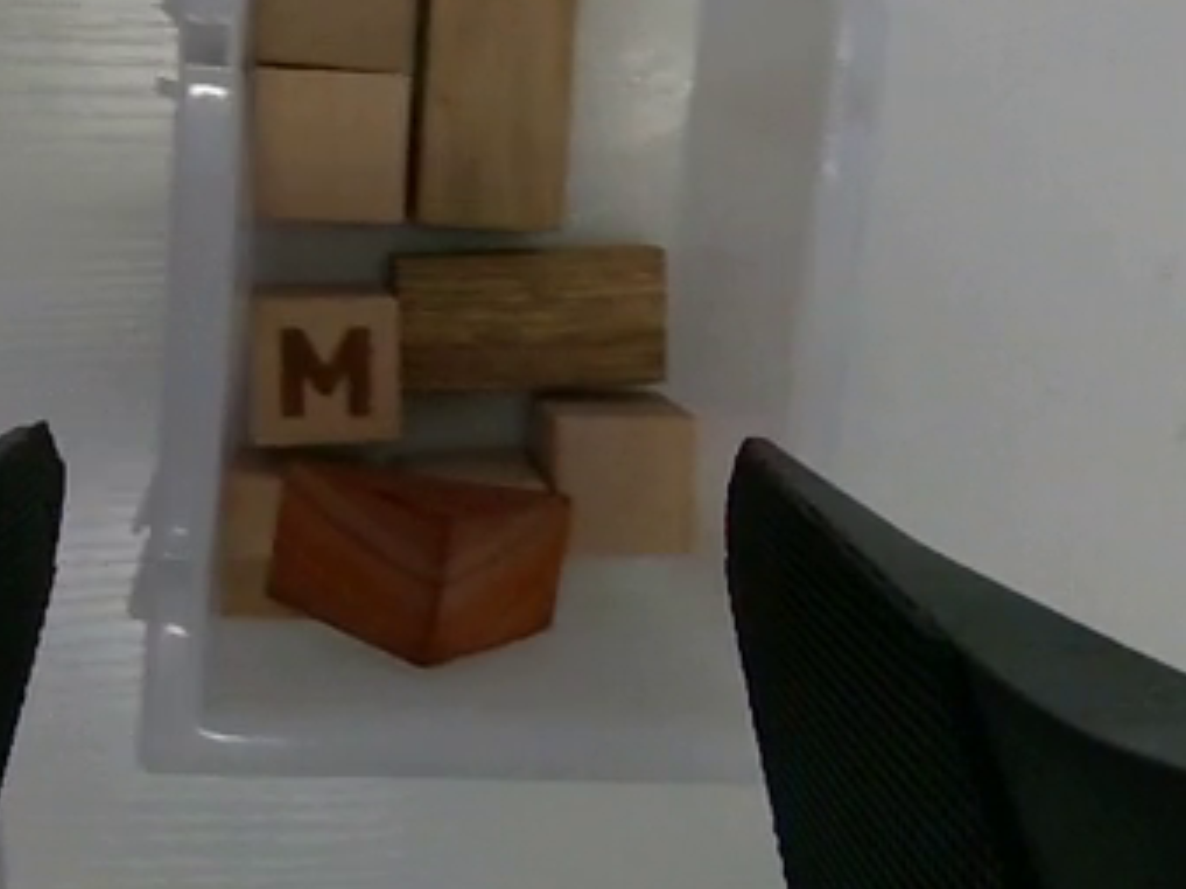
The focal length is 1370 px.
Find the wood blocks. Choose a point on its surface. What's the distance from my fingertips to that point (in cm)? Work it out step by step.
Where the fingertips would meet: at (384, 459), depth ≈ 14.9 cm
Wood blocks: at (498, 78), depth ≈ 27.4 cm
Ahead = object depth − fingertip depth = 27.4 − 14.9 = 12.5 cm
Right of the fingertips ≈ 1.8 cm
Down from the fingertips ≈ -6.1 cm
Total distance = √(ahead² + right² + down²) = √(12.5² + 1.8² + (-6.1)²) = 14.0 cm
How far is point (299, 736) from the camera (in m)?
0.248
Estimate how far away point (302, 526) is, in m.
0.273
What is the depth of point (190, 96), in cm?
29.0
